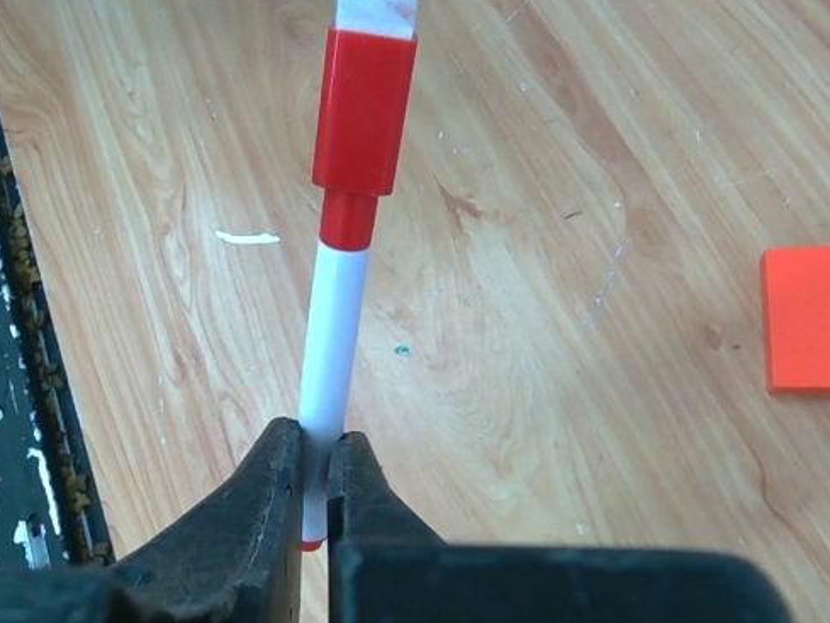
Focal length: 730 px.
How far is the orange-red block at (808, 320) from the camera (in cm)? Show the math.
Physical span ≈ 5.1 cm
Edges: (803, 246), (813, 392)
Span in pixels = sqrt((813 - 803)^2 + (392 - 246)^2) = 146 px
Distance = focal length * physical span / span in pixels = 730 * 5.1 / 146 = 25.5 cm
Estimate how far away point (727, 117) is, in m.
0.283
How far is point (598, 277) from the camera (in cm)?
28.4
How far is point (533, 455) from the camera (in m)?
0.275
